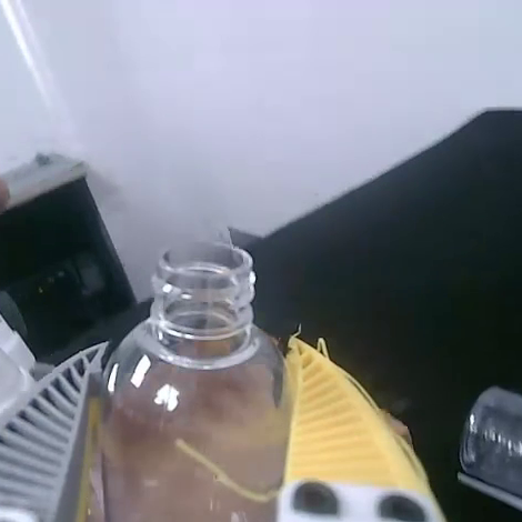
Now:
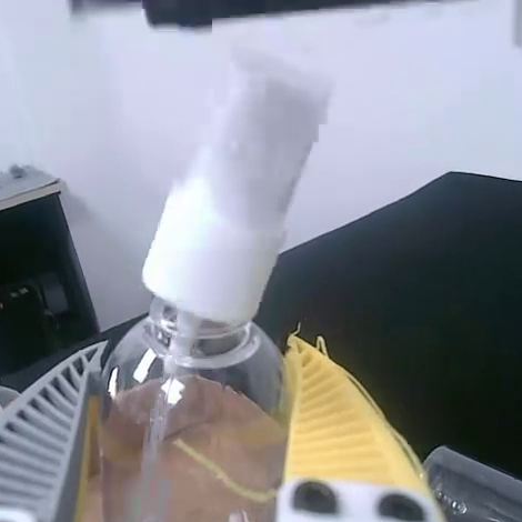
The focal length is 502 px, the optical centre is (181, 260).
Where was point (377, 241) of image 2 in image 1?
[412, 190]
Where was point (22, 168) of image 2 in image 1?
[47, 155]
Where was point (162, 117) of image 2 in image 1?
[180, 86]
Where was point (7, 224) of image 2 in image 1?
[38, 211]
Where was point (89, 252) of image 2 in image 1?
[120, 231]
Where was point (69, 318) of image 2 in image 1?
[107, 297]
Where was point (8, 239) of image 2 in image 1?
[40, 225]
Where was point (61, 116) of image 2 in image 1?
[79, 97]
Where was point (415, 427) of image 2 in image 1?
[463, 376]
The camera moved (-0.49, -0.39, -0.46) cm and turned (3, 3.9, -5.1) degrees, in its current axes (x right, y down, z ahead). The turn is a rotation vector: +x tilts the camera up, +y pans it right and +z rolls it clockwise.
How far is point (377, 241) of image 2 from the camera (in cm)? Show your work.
In image 1: (412, 190)
Lens distortion: small
Corrected for the turn = (412, 190) rotated by (-3, -3.9, 5.1) degrees = (375, 237)
Disparity in y = 237 − 241 = -4 px, too small to triangulate
Depth ≈ 61.4 cm
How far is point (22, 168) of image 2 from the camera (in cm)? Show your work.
In image 1: (47, 155)
Lens distortion: small
Corrected for the turn = (47, 155) rotated by (-3, -3.9, 5.1) degrees = (20, 167)
Disparity in x = 20 − 22 = -2 px, too small to triangulate
Depth ≈ 167.6 cm
